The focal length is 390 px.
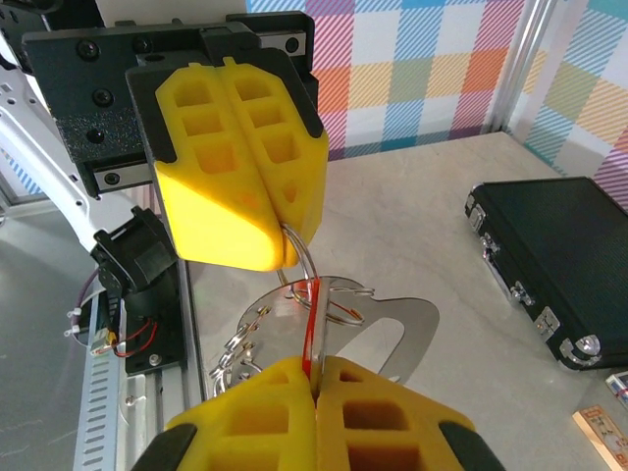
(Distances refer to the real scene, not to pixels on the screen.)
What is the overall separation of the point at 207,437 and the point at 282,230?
52mm

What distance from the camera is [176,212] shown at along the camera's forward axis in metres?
0.103

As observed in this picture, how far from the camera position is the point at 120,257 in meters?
0.402

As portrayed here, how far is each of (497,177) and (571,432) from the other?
46.9 centimetres

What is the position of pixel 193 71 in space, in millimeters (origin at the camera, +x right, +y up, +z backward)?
(-35, 50, -115)

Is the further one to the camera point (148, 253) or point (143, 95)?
point (148, 253)

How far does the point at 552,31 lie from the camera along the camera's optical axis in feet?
2.414

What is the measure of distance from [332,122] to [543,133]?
445mm

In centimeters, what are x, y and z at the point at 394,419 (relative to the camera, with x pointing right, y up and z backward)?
(1.6, -3.4, -7.0)

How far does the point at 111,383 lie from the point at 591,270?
597 mm

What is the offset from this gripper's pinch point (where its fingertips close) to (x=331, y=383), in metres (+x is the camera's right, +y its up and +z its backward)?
(0.003, 0.005, 0.015)

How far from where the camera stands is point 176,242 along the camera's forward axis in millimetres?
113

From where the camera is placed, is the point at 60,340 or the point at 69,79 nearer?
the point at 69,79

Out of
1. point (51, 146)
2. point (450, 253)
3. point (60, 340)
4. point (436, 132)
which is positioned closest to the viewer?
point (51, 146)

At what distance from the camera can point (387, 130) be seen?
837 millimetres

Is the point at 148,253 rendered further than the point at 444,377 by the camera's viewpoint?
No

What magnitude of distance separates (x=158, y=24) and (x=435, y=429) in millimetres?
155

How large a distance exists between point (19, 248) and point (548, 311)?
756 mm

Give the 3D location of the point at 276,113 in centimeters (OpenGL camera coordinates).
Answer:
(-1.0, 3.7, -11.7)

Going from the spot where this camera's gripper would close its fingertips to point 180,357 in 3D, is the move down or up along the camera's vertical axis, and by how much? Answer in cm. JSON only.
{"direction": "down", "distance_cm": 10.9}

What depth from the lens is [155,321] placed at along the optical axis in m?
0.487

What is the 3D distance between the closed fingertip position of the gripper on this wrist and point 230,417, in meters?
0.030

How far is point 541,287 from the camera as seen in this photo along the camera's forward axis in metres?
0.467

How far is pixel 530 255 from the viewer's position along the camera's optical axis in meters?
0.495

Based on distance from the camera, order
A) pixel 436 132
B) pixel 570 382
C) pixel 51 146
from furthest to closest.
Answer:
pixel 436 132 > pixel 570 382 > pixel 51 146

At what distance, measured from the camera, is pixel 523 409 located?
1.393ft

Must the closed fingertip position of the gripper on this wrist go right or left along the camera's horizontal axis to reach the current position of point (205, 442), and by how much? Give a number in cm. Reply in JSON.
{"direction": "left", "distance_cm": 1.8}
